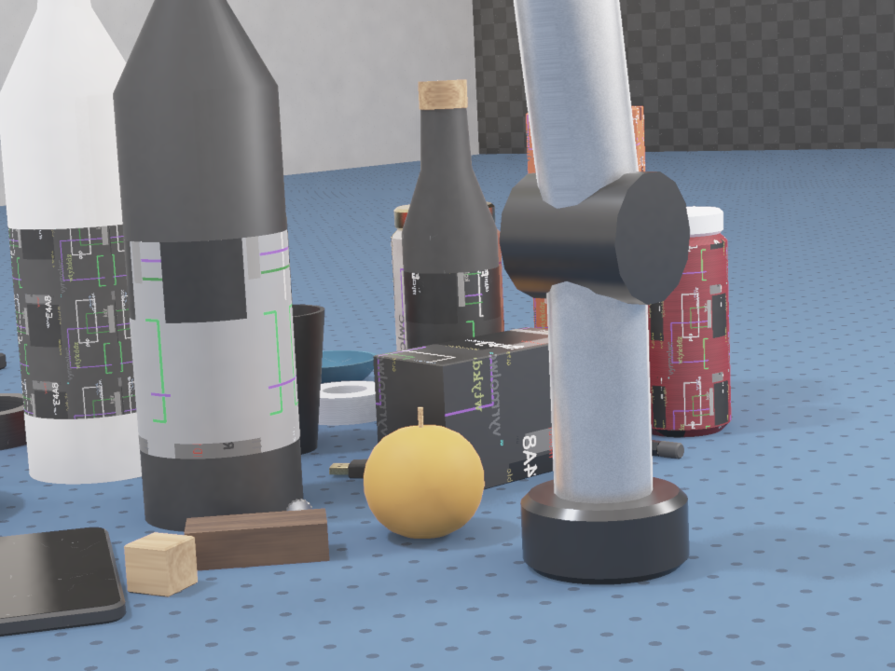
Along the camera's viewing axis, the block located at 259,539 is 825 mm out.
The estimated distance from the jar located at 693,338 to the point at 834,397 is 172 mm.
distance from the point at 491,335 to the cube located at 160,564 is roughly 310 mm
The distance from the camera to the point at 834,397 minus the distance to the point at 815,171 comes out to -2444 mm.
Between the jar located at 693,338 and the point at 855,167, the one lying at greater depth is the point at 855,167.
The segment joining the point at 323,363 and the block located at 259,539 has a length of 520 mm.
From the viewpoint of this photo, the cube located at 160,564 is 781 mm away.
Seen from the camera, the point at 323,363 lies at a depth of 1339 mm.
